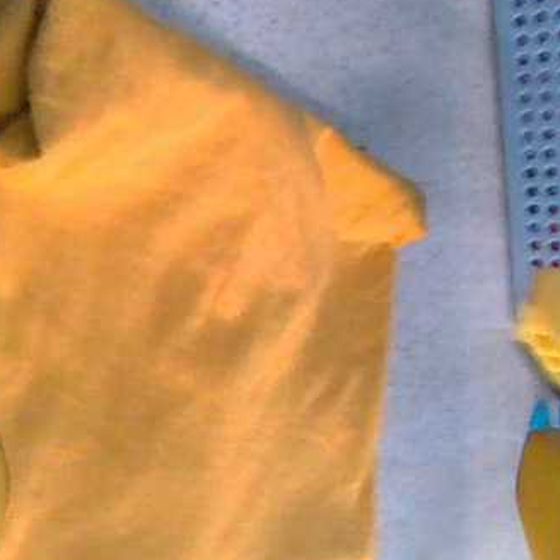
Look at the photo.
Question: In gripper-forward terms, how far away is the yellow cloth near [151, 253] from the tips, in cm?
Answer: ~11.0 centimetres

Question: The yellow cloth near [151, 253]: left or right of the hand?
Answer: left

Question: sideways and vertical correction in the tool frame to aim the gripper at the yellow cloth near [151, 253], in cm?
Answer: 3.4 centimetres to the left; 3.0 centimetres down

